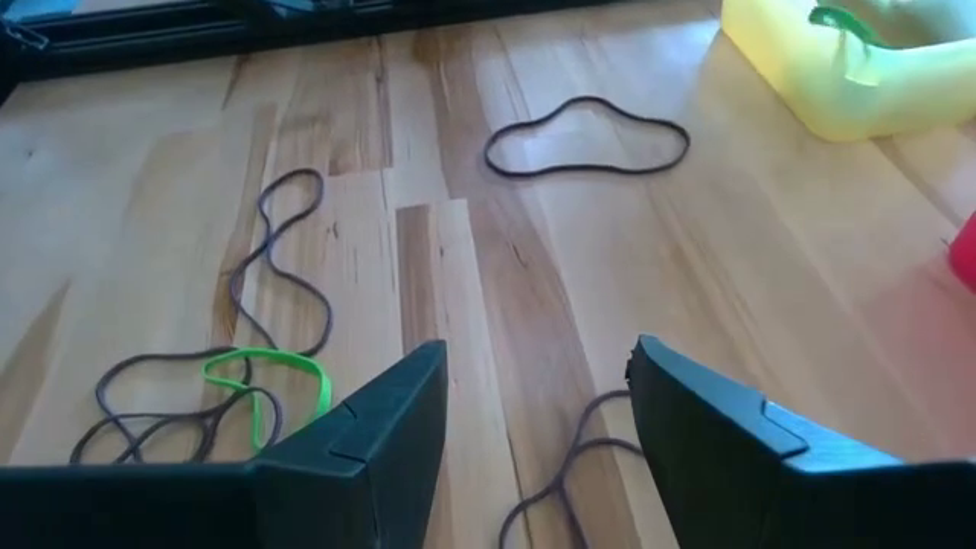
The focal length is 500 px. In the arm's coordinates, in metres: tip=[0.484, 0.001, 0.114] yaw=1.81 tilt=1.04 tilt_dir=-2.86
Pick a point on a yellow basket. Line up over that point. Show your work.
Yellow basket: at (865, 90)
Spot straight below the gripper: (543, 501)
Gap right in the image ≈ 0.197 m
Gap up in the image ≈ 0.207 m
Image right, in the arm's axes = (cos(yaw), sin(yaw)) = (cos(1.81), sin(1.81)) = (-0.237, 0.972)
Image up, in the arm's axes = (-sin(yaw), cos(yaw)) = (-0.972, -0.237)
Move = gap right × image right + gap up × image up = 0.197 × (-0.237, 0.972) + 0.207 × (-0.972, -0.237) = (-0.248, 0.142) m
Goal = tip + move = (0.484, 0.001) + (-0.248, 0.142) = (0.236, 0.143) m
Distance to move = √((-0.248)² + 0.142²) = 0.286 m
Lined up before moving (within 0.02 m)? 0.286 ≥ 0.02, so no
